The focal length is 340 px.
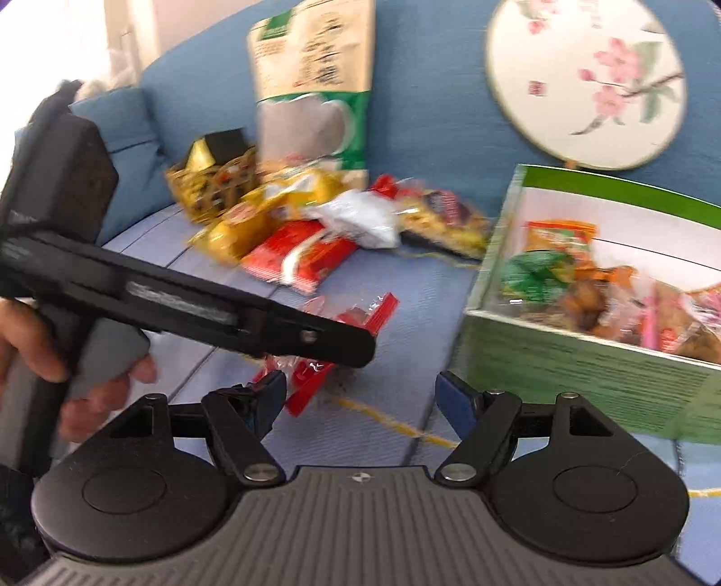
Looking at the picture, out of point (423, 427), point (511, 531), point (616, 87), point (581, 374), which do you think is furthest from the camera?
point (616, 87)

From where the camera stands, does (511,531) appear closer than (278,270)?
Yes

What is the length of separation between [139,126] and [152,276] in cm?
64.8

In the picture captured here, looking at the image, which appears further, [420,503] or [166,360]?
[166,360]

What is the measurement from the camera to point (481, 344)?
150 mm

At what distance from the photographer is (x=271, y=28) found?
1.062 feet

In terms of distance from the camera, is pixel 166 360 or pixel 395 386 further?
pixel 166 360

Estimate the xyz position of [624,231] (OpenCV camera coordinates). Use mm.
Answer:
(248, -62, 244)

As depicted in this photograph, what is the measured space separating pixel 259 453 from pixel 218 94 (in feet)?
1.852

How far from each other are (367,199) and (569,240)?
178mm

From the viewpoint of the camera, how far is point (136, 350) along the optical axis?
0.411 ft

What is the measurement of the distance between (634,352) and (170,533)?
159 mm

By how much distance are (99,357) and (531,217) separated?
0.350 metres

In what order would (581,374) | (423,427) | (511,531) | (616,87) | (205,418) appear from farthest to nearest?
(616,87), (423,427), (581,374), (205,418), (511,531)

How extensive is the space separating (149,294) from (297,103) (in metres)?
0.314

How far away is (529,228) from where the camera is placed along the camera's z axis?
27.7 cm

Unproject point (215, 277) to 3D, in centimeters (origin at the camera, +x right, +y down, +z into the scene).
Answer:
(-14.5, -1.9, 30.6)

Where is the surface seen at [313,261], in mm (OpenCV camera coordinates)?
(-41, -28, 270)

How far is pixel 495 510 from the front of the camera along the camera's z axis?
46 mm

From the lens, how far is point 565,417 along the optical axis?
0.071 metres

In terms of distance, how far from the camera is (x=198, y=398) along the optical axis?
0.193 m

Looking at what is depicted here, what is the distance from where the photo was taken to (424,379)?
0.635 feet

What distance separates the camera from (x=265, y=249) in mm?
296
